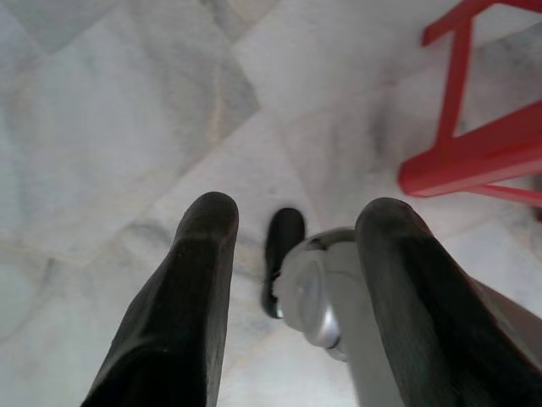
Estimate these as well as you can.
Estimate, in the real 3D scene, the distance from the spot at (382, 210) to the spot at (3, 53). Answer: 32.4in
The spot at (34, 303) is how far from the camera? Answer: 24.9in
Quick one: depth of the spot at (382, 210)? Answer: 3.7in
